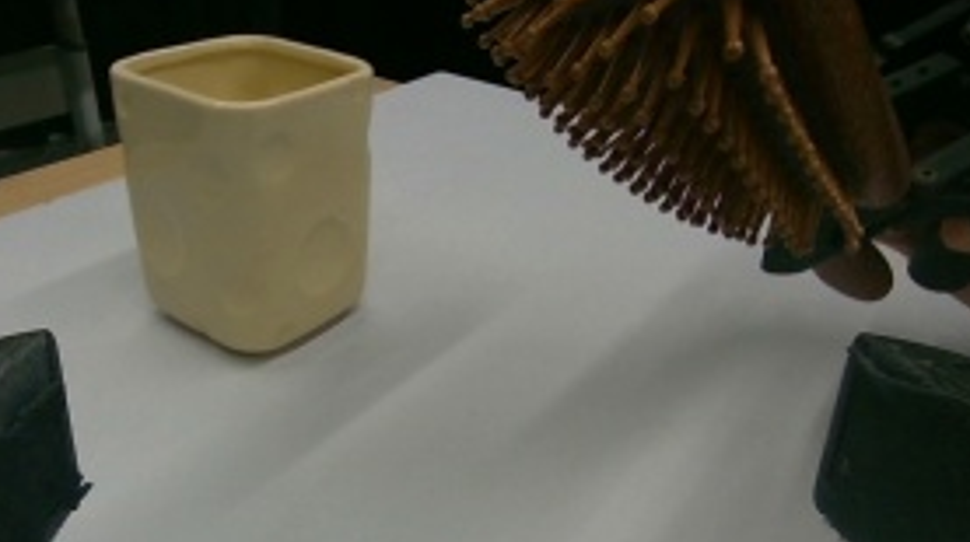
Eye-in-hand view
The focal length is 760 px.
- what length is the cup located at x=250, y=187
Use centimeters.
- 13.9 cm
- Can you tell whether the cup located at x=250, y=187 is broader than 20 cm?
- No
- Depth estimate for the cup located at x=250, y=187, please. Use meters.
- 0.272 m
